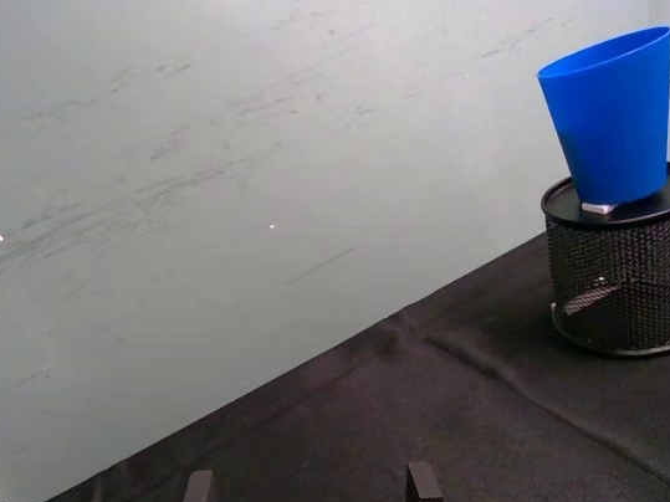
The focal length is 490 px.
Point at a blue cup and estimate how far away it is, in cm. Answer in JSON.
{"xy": [605, 92], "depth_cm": 25.2}
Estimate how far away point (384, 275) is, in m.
0.796
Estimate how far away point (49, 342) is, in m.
0.648
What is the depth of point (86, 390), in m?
0.683
